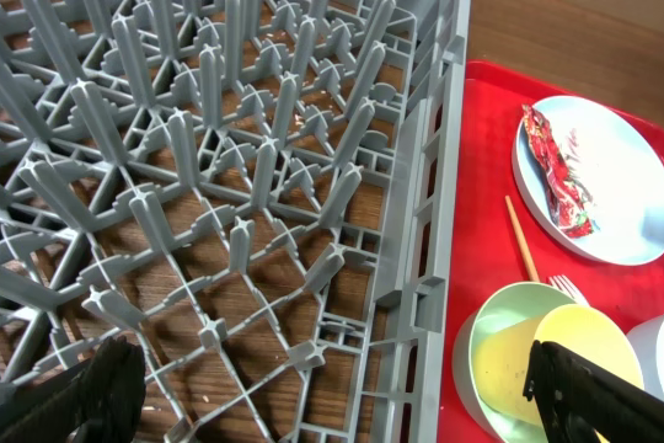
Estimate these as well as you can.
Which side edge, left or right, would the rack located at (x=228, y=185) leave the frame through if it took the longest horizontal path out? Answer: right
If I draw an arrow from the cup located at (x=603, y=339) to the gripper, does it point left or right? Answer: left
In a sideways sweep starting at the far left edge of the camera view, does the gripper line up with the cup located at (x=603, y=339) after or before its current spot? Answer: after
